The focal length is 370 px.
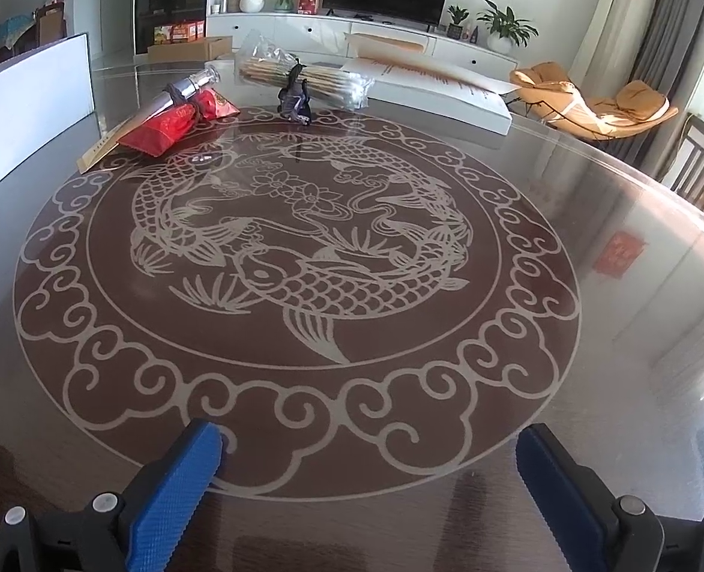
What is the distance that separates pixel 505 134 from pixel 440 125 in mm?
85

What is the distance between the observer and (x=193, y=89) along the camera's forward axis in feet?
0.837

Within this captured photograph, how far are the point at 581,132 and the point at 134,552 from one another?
2189mm

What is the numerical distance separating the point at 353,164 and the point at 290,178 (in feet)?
0.165

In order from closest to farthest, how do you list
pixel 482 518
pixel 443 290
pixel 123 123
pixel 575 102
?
pixel 482 518
pixel 443 290
pixel 123 123
pixel 575 102

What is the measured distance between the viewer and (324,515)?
3.97 inches

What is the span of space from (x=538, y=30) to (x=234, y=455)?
304.8 cm

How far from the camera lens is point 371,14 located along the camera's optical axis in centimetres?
223.3

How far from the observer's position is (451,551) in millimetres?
95

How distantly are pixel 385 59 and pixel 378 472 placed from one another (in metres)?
0.473

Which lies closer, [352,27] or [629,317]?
[629,317]

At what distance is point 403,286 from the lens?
0.176 m

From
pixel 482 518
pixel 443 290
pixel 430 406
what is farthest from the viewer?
pixel 443 290

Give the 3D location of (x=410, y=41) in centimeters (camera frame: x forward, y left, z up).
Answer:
(219.9, -39.5, 176.8)

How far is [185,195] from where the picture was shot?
8.18 inches

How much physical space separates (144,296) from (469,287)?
0.159 meters

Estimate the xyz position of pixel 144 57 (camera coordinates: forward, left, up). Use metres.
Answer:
(2.423, 1.829, 2.059)

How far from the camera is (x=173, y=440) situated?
0.360ft

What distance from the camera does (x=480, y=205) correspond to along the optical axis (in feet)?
0.802

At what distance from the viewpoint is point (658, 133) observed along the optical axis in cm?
160.0

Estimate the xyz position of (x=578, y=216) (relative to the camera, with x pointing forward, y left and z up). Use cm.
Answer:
(26.7, -19.0, 6.3)

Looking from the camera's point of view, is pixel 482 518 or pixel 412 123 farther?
pixel 412 123

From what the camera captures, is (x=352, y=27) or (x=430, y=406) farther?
(x=352, y=27)
